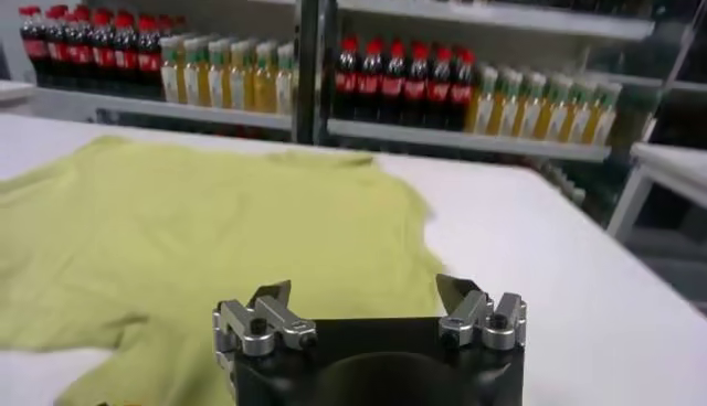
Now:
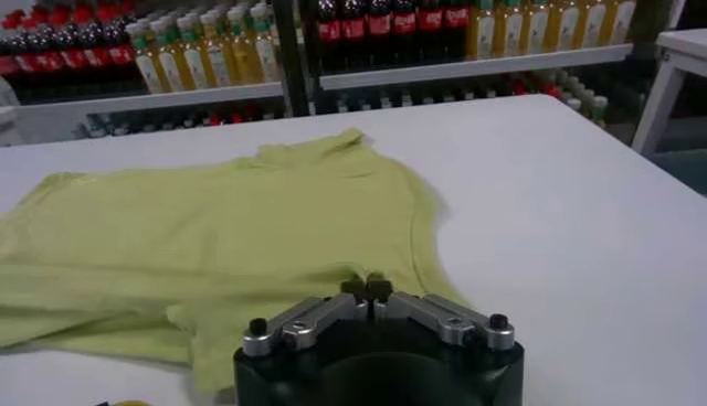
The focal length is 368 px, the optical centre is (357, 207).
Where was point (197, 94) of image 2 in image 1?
[210, 111]
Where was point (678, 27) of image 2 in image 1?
[650, 140]
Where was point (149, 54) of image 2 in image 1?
[175, 67]
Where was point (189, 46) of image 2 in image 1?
[214, 68]
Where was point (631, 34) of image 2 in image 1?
[610, 141]
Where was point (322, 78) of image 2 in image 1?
[330, 122]
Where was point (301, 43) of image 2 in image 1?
[317, 87]
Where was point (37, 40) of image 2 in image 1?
[73, 33]
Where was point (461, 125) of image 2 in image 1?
[450, 180]
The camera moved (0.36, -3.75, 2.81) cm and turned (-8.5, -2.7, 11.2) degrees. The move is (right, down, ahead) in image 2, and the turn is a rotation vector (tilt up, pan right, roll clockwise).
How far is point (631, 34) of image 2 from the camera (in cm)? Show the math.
In image 1: (610, 141)
Lens distortion: small
Without the rotation = (610, 141) rotated by (8.5, 2.7, -11.2) degrees = (625, 25)
Disparity in y = 25 − 34 = -9 px, too small to triangulate
Depth by eye ≈ 99.5 cm
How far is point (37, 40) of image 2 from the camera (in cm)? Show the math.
In image 1: (73, 33)
Lens distortion: small
Without the rotation = (73, 33) rotated by (8.5, 2.7, -11.2) degrees = (46, 31)
Disparity in x = 46 − 37 = 9 px, too small to triangulate
Depth by eye ≈ 102.9 cm
